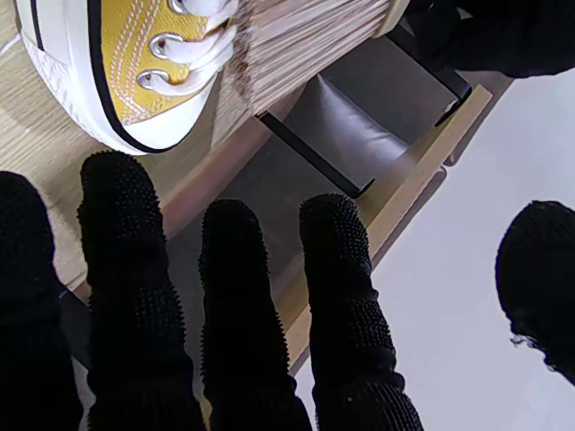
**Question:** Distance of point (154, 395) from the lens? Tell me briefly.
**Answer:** The depth of point (154, 395) is 7.6 cm.

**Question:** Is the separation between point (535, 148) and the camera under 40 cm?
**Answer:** no

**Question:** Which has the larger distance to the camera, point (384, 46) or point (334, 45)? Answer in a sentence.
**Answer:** In terms of distance to the camera, between point (384, 46) and point (334, 45) the larger belongs to point (384, 46).

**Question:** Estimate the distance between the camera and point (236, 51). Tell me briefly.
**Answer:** From the lens, point (236, 51) is about 18.0 cm away.

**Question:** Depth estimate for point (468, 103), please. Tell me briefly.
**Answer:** The distance between the lens and point (468, 103) is 32.6 cm.

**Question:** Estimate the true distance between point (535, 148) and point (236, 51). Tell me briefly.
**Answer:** The distance of point (535, 148) from point (236, 51) is about 52.6 cm.

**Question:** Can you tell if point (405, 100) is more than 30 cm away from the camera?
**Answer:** yes

